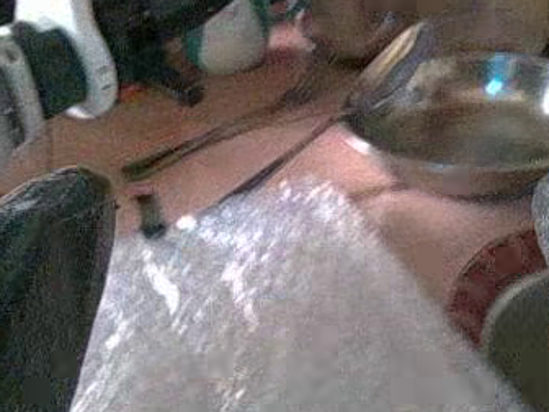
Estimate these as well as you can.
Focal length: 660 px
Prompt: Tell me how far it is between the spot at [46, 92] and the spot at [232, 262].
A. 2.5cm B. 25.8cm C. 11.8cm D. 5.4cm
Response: C.

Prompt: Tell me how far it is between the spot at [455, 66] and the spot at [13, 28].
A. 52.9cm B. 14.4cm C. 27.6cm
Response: C.

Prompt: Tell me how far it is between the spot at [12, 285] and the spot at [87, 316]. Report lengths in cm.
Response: 2.1cm.

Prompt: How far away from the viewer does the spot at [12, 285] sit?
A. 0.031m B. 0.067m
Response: B.

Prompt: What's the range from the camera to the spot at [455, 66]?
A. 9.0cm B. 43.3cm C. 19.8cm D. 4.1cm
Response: B.

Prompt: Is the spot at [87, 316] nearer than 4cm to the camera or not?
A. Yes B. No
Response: B.

